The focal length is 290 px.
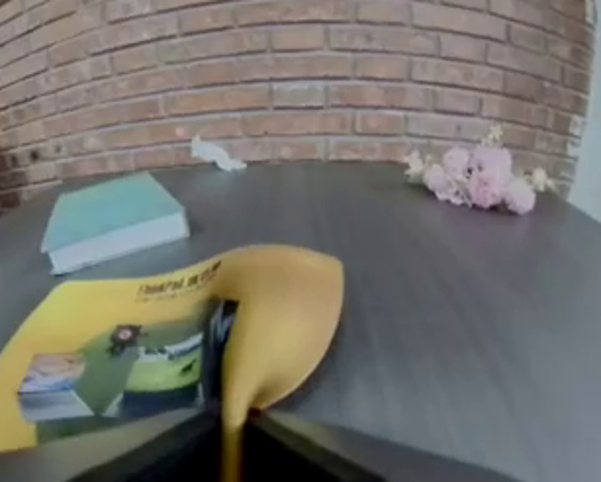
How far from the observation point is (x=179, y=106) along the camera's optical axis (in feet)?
2.009

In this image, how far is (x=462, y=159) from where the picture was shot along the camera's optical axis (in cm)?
45.0

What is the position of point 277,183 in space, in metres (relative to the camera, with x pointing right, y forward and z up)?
(-0.041, 0.533, 0.105)

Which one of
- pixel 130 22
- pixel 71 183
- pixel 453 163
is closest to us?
pixel 453 163

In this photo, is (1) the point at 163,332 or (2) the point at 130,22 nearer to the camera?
(1) the point at 163,332

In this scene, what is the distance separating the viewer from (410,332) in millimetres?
214

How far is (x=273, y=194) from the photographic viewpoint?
475 millimetres

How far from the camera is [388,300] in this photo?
0.247 metres

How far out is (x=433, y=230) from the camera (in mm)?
374

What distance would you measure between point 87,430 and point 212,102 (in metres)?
0.656

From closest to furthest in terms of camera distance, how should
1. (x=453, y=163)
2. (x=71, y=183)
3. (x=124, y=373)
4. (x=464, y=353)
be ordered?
(x=124, y=373) < (x=464, y=353) < (x=453, y=163) < (x=71, y=183)

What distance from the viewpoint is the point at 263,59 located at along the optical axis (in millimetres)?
584

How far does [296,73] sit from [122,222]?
494 mm

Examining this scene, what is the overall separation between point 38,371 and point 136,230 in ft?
0.627

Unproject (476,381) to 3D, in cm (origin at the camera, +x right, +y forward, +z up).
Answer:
(11.9, 17.5, -8.8)

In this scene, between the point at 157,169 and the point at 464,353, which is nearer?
the point at 464,353

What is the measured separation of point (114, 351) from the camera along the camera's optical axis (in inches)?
6.88

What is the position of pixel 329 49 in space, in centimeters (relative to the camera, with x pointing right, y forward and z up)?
(7.4, 58.3, 40.4)

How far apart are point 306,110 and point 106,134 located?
19.42 inches

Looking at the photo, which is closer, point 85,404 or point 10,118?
point 85,404

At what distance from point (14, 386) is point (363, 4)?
800 mm

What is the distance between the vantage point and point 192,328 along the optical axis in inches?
8.03

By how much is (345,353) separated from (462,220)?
0.311 metres
